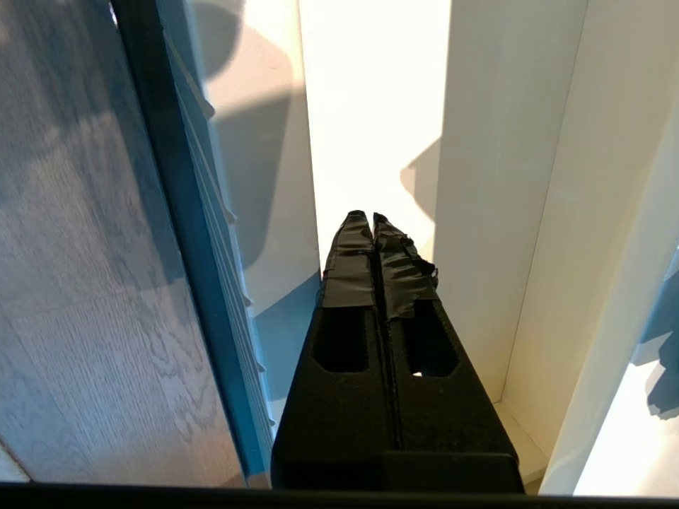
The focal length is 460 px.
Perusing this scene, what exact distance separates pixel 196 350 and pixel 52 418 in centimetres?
20.5

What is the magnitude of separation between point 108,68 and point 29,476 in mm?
572

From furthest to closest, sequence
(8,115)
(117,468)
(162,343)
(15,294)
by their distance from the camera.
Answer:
(117,468), (162,343), (15,294), (8,115)

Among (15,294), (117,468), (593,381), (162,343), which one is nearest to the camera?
(593,381)

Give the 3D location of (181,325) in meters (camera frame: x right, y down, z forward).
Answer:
(-0.208, 0.094, 0.595)

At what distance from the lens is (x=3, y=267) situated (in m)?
0.473

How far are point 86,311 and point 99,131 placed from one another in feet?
0.718

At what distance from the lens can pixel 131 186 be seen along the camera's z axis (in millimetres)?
483

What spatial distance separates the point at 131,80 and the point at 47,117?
0.086 m

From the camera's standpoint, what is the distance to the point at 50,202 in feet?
1.510

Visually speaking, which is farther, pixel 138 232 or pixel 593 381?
pixel 138 232

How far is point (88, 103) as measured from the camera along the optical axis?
431 millimetres

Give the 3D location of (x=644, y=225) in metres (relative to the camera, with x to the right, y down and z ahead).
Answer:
(0.103, -0.010, 0.156)

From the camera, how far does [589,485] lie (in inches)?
8.98

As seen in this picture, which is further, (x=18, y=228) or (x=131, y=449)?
(x=131, y=449)

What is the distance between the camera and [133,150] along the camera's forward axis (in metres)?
0.467

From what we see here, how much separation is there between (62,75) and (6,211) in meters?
0.151

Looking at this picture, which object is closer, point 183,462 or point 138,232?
point 138,232

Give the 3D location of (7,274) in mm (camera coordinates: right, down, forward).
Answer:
(-359, 22, 479)

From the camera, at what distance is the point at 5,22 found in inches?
14.88

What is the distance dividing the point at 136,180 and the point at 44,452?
421mm

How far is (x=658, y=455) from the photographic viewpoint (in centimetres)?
24.1

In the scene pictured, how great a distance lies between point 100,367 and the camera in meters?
0.579
